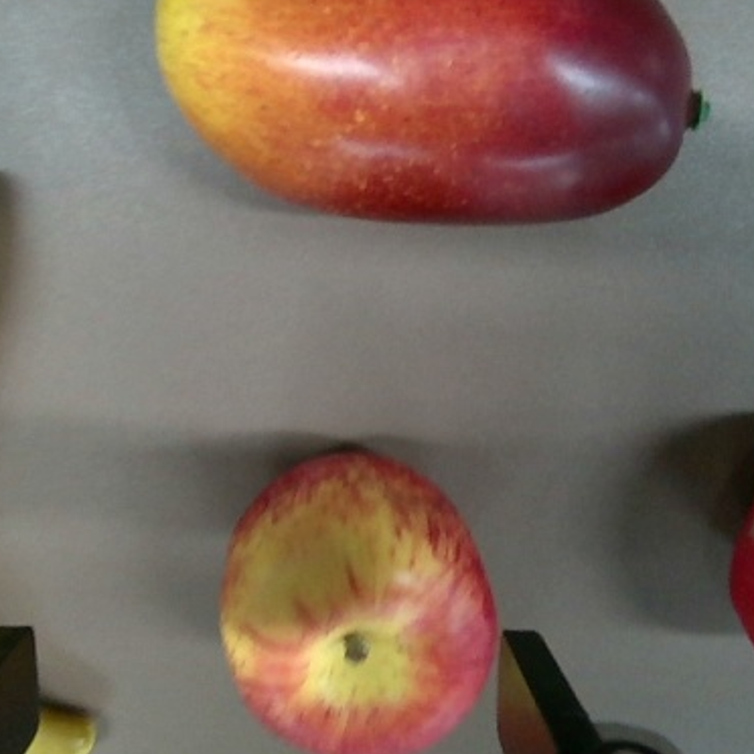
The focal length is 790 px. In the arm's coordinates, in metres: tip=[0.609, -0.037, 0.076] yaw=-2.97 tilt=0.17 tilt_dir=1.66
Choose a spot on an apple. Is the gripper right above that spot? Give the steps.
Apple: pixel (357, 605)
Going straight down, the gripper lands at: (273, 618)
Offset right in the picture ≈ 0.019 m
Offset up in the picture ≈ 0.005 m
Picture right, in the arm's axes = (cos(yaw), sin(yaw)) = (cos(-2.97), sin(-2.97)) = (-0.985, -0.171)
Picture up, in the arm's axes = (-sin(yaw), cos(yaw)) = (0.171, -0.985)
Move = offset right · picture right + offset up · picture up = 0.019 · (-0.985, -0.171) + 0.005 · (0.171, -0.985) = (-0.018, -0.008) m
Goal = tip + move = (0.609, -0.037) + (-0.018, -0.008) = (0.591, -0.045) m
Distance to move = √((-0.018)² + (-0.008)²) = 0.01970 m
Lined up (within 0.02 m)? 0.01970 < 0.02, so yes
